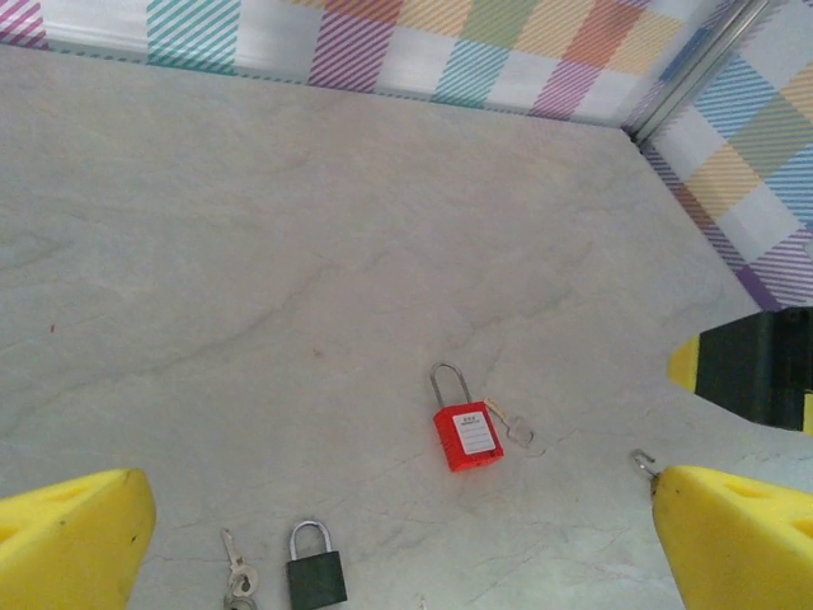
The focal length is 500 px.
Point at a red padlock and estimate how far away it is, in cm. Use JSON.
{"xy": [470, 441], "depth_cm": 36.9}
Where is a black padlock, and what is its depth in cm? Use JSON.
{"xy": [314, 577], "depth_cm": 29.0}
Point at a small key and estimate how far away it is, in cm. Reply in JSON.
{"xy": [244, 578], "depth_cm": 28.6}
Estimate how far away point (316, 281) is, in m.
0.428
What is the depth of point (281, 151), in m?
0.504
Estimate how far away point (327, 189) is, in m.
0.497
